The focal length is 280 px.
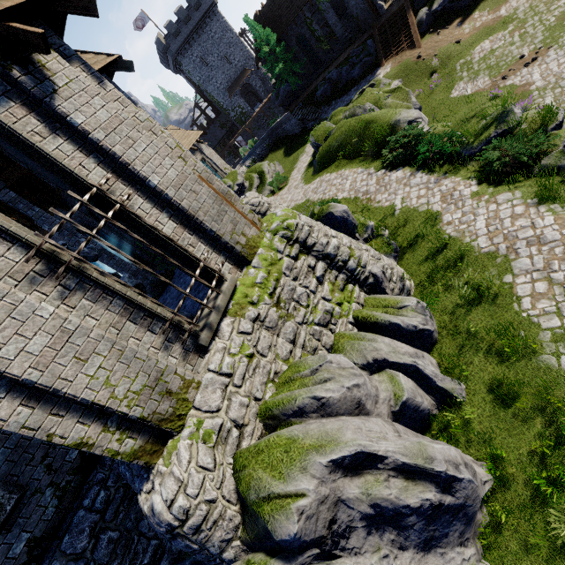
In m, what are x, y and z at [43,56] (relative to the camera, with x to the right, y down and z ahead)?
(-4.07, -3.84, 4.81)

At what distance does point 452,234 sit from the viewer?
9.56m

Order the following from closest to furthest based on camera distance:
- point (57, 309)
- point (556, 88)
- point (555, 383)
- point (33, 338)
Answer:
point (33, 338) < point (57, 309) < point (555, 383) < point (556, 88)

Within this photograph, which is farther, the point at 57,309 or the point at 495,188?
the point at 495,188

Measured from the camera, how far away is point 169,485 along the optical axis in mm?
4352

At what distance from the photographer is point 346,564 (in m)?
4.36

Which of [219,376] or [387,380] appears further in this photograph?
[387,380]

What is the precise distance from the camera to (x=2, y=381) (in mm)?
3711

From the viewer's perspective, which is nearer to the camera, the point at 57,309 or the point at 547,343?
the point at 57,309

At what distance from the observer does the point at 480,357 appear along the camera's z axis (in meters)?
7.00

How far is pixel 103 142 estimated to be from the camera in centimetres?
516

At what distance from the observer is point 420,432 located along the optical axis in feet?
22.6

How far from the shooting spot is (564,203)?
25.7ft

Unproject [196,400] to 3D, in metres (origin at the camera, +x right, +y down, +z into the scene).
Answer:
(-1.56, 2.13, 5.12)

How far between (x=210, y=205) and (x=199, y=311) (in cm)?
250

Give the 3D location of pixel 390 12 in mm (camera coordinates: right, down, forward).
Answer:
(9995, -24926, 26109)

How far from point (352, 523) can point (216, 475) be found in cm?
227

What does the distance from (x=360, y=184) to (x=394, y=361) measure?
10848mm

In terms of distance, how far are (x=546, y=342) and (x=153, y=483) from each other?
8.37 m

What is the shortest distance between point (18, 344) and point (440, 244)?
1068cm

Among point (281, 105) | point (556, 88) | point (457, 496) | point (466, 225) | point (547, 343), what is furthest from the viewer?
point (281, 105)

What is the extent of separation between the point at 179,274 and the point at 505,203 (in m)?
12.5

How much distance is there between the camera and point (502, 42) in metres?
17.8
